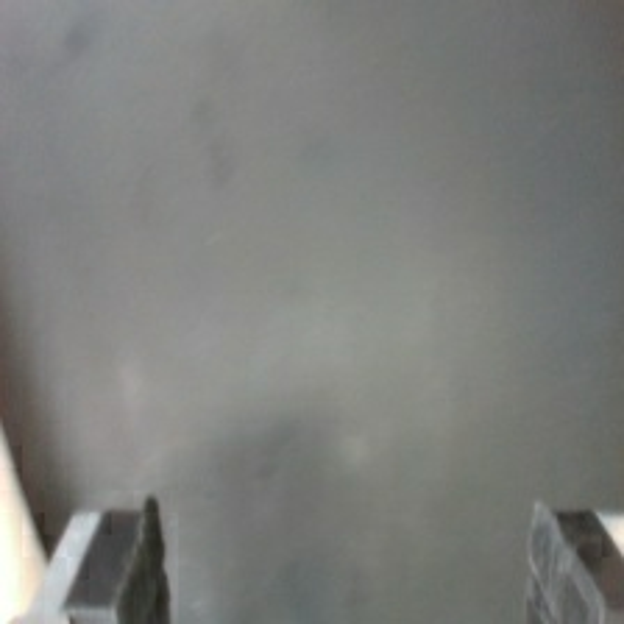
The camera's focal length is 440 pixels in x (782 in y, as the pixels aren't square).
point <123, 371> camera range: 15 centimeters
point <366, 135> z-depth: 13 centimeters
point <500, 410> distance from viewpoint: 16 centimeters
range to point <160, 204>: 13 centimeters
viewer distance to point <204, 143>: 13 centimeters
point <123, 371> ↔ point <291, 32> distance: 9 centimeters
